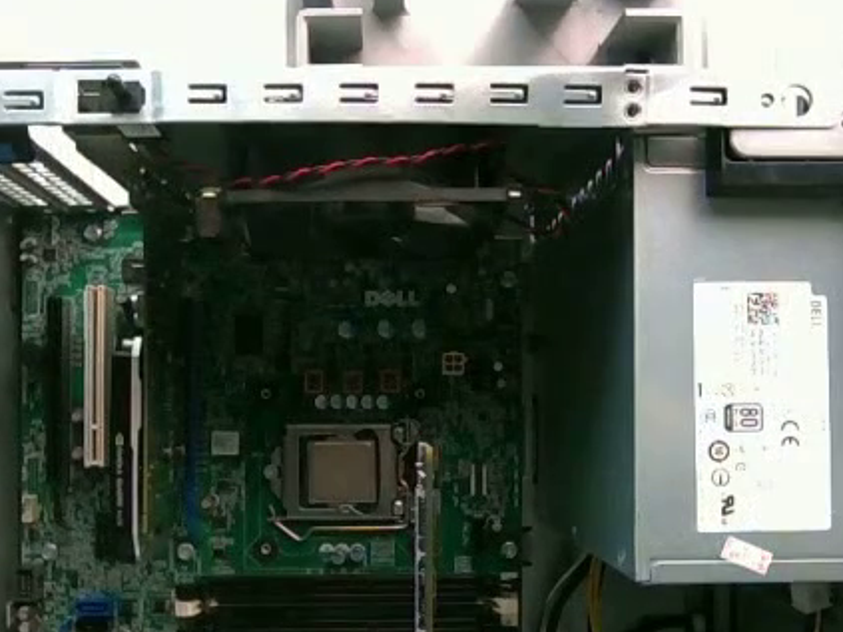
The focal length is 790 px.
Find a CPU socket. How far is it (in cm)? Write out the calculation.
Pixel: (341, 477)
Edge pixels: (281, 473), (397, 473)
Size in pixels = 397 - 281 = 116 px
True size: about 5.5 cm
Distance = focal length * true size / size in pixels = 790 * 5.5 / 116 = 37.5 cm
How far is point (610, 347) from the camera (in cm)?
27.0
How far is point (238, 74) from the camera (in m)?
0.229
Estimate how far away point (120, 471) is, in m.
0.313
